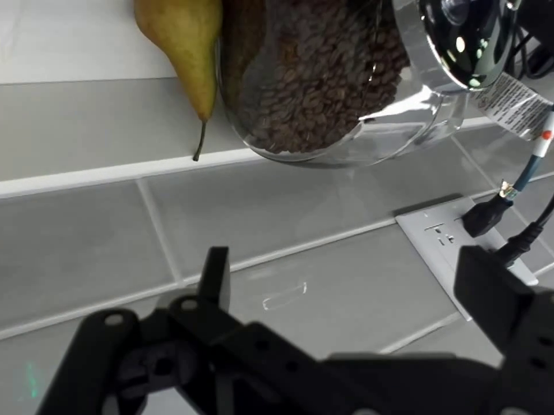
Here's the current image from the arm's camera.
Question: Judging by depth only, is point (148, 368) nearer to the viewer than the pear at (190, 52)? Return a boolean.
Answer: true

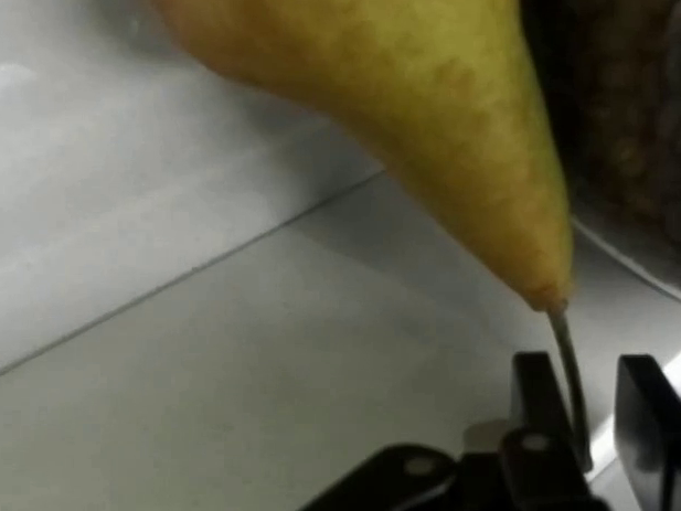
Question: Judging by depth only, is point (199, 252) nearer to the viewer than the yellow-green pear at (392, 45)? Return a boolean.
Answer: false

